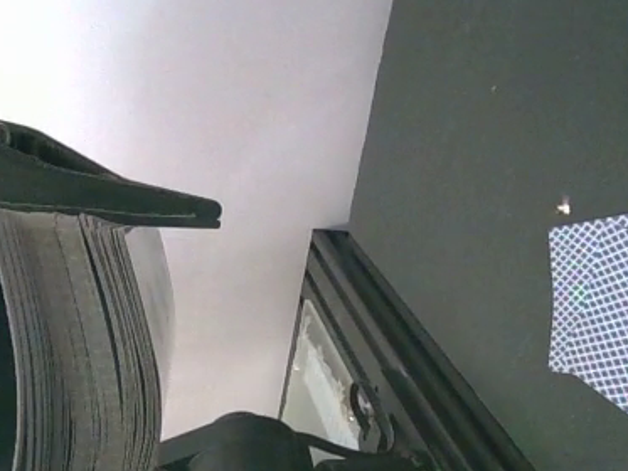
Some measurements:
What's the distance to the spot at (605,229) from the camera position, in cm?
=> It's roughly 26.0 cm from the lens.
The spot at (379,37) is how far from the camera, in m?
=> Maybe 0.573 m.
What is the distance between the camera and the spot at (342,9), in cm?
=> Roughly 55.6 cm.
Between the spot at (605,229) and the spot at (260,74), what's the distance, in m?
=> It comes to 0.362 m.
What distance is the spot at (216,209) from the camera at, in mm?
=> Depth: 137 mm.
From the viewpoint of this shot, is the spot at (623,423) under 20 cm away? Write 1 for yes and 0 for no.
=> 0
